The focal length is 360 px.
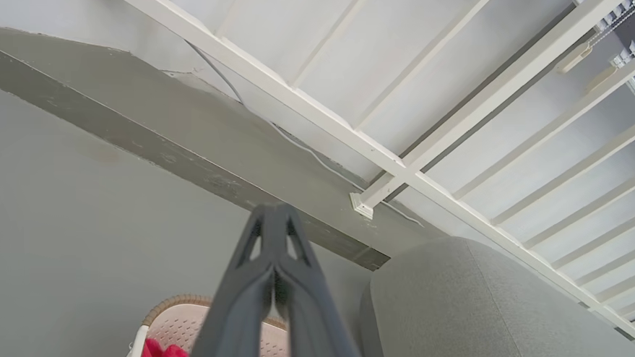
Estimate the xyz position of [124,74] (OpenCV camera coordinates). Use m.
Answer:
(-0.422, -0.233, 0.727)

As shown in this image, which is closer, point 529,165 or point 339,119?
point 339,119

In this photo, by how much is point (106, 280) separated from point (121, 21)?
57.4 cm

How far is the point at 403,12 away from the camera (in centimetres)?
97.2

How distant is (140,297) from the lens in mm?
504

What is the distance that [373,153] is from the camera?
3.016 ft

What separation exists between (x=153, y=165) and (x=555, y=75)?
3.481 ft

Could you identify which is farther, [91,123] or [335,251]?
[335,251]

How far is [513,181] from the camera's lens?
1.15 m

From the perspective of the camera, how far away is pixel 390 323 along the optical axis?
0.67m

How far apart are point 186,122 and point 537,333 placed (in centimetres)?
74.1

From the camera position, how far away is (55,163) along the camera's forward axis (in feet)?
1.80

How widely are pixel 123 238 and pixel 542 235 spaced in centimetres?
124.4

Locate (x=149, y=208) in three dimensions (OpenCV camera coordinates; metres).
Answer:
(-0.316, 0.056, 0.626)

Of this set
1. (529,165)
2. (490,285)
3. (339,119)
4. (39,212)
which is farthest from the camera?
(529,165)

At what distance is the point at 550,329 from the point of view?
58.1 centimetres

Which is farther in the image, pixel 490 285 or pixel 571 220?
pixel 571 220

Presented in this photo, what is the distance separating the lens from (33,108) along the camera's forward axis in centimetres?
58.6

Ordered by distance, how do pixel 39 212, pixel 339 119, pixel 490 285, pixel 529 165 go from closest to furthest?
1. pixel 39 212
2. pixel 490 285
3. pixel 339 119
4. pixel 529 165

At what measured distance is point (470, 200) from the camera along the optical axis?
1.18 meters

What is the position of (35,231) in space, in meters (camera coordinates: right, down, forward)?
(-0.414, 0.077, 0.453)

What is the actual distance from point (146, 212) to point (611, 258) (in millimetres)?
1507

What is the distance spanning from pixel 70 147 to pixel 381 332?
0.68 metres
